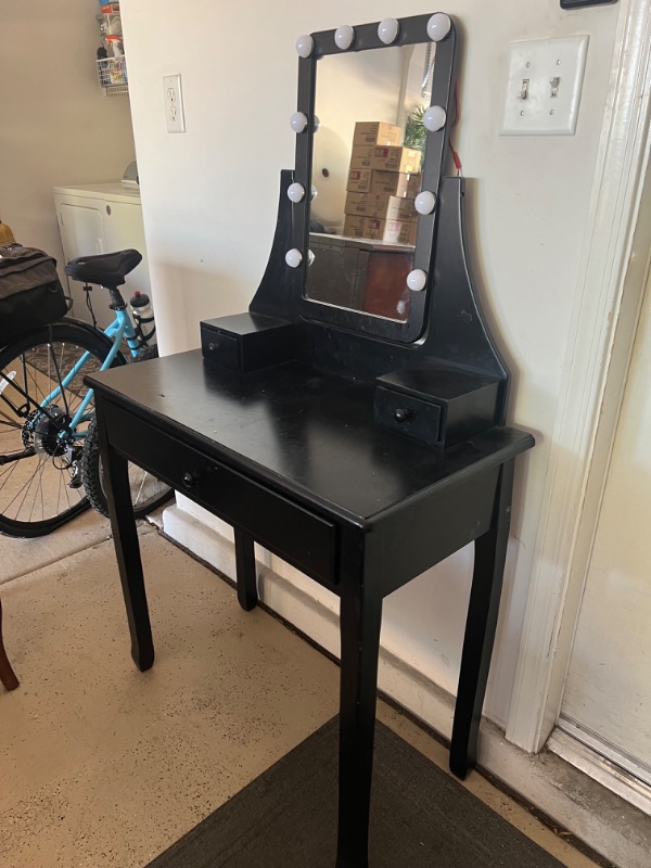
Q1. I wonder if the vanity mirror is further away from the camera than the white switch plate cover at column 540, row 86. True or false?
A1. True.

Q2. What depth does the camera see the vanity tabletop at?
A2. 120 centimetres.

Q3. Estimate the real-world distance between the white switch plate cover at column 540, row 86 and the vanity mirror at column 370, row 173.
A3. 28 centimetres.

